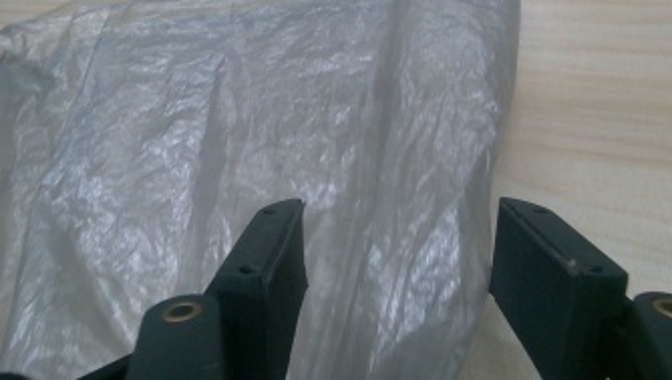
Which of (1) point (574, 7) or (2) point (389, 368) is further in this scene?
(1) point (574, 7)

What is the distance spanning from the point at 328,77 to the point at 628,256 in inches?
4.76

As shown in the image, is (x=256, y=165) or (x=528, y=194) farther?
(x=256, y=165)

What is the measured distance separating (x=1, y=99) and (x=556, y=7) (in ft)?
0.81

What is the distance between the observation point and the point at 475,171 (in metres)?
0.14

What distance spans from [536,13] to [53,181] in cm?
20.4

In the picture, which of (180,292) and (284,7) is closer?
(180,292)

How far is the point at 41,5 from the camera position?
0.25 metres

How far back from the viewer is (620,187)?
0.13 meters

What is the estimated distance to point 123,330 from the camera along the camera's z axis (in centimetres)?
14.4

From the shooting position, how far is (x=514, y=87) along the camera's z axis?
6.02 inches

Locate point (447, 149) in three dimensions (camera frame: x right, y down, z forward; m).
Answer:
(0.036, -0.013, 0.140)

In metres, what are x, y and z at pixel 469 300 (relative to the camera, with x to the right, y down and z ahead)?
(0.037, 0.031, 0.118)

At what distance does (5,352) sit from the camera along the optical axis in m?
0.15

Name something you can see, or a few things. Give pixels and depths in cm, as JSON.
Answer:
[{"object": "bag", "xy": [238, 149], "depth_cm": 16.9}]

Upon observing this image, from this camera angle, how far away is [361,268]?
0.436 feet

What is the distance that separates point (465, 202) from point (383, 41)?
81mm

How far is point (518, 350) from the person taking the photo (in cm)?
11.5
